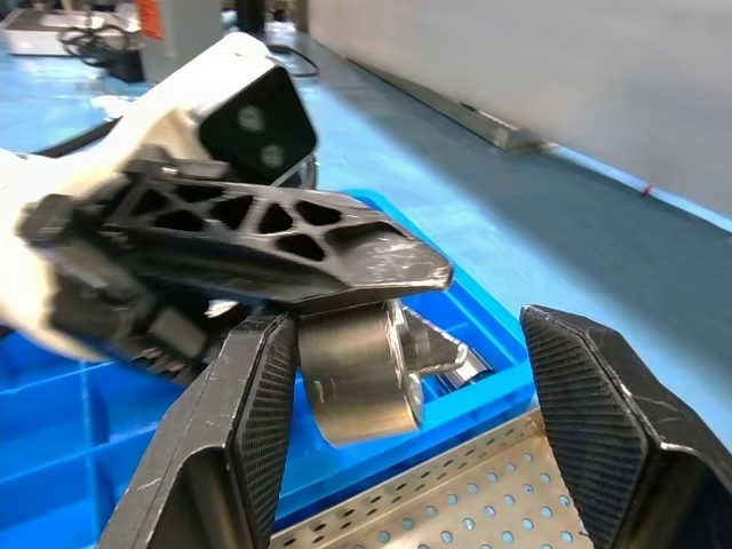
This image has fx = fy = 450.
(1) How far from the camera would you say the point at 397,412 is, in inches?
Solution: 4.0 inches or so.
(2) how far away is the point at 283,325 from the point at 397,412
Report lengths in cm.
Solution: About 3.4 centimetres.
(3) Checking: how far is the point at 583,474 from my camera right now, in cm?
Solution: I'd say 7.6 centimetres.
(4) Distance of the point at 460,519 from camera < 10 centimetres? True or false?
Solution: false
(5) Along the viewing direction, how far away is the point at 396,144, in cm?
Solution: That's 64.0 centimetres.
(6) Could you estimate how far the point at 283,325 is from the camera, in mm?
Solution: I'd say 90 millimetres.
